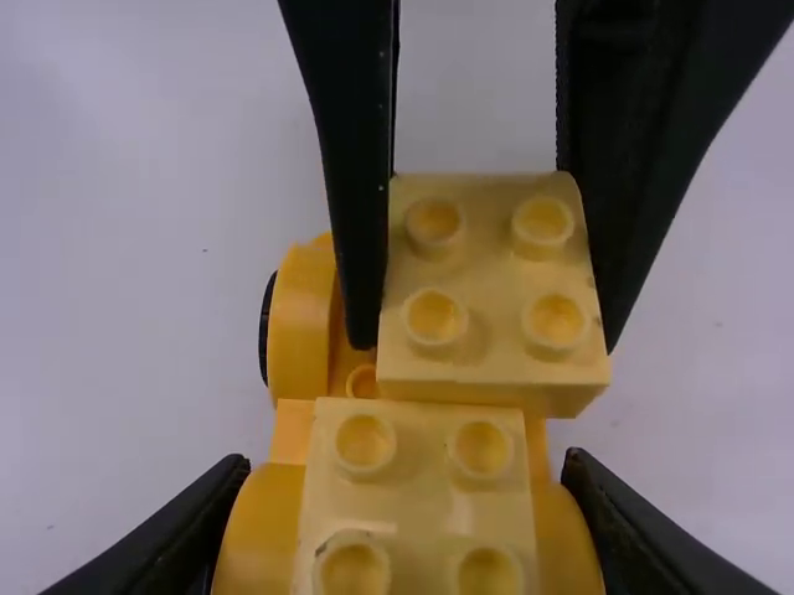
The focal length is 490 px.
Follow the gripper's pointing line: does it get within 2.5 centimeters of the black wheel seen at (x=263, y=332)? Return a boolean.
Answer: False
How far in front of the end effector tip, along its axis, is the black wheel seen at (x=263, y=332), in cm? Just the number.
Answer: 0.8
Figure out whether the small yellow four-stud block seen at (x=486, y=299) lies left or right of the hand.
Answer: right
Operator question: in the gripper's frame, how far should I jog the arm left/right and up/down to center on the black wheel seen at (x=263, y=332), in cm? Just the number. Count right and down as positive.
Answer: [-2.6, -2.9]
